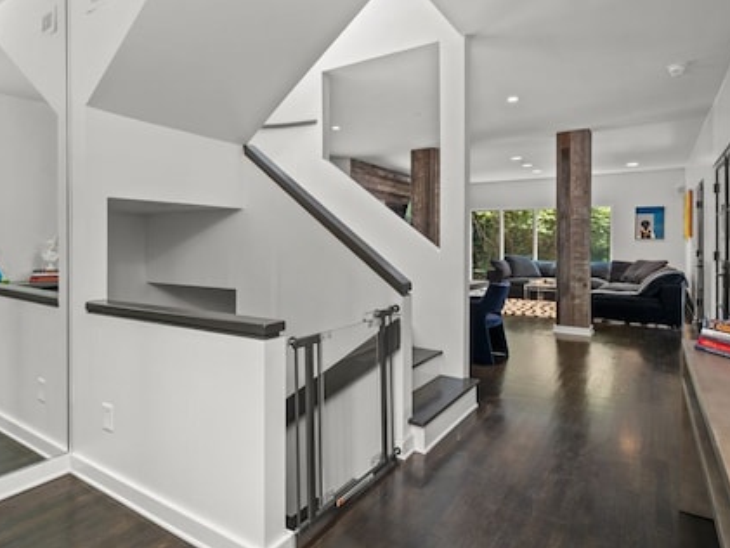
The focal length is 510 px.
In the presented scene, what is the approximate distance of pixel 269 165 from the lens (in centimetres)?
363

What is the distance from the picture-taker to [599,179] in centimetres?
1251

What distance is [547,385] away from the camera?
15.5 feet

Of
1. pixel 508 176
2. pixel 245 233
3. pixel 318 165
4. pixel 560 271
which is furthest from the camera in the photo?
pixel 508 176

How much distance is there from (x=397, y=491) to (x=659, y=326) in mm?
6834

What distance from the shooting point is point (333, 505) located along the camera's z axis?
2385 millimetres

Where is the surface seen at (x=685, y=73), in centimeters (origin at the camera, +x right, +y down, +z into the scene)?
(308, -196, 535)

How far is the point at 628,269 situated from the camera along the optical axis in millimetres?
11152

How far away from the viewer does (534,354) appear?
6.04 meters

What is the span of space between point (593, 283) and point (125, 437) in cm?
965

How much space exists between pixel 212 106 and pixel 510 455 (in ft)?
9.06

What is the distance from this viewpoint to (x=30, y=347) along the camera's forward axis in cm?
262

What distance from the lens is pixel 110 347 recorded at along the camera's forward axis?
2430 mm

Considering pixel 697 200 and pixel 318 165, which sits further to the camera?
pixel 697 200

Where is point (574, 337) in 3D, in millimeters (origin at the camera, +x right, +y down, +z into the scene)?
(2710, 823, 7179)

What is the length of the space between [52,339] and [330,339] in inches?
61.6

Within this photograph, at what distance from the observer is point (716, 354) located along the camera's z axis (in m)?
2.26

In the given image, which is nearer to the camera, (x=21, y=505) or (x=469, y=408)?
(x=21, y=505)

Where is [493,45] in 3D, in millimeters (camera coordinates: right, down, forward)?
(1050, -1917, 4375)

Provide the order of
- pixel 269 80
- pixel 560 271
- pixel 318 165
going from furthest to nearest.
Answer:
pixel 560 271 → pixel 318 165 → pixel 269 80

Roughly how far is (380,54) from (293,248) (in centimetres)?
197

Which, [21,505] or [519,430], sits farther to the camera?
[519,430]

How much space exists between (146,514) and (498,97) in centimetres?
543
